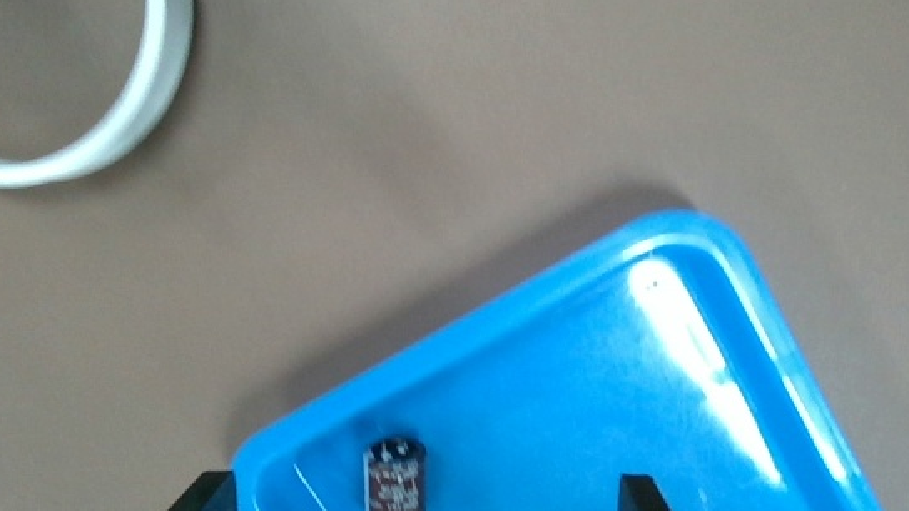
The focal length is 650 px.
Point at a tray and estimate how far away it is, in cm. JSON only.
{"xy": [732, 406], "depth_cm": 31.6}
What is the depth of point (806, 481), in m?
0.313
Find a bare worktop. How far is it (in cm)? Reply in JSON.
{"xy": [599, 59], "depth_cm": 28.7}
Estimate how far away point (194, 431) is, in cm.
32.8
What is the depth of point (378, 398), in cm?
28.9
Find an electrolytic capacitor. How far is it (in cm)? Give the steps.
Position in the image: (401, 491)
Opposite edges: (366, 495), (425, 495)
Size in pixels = 425 − 366 = 59 px
True size ≈ 2.7 cm
Depth = focal length × true size / size in pixels = 650 × 2.7 / 59 = 29.7 cm
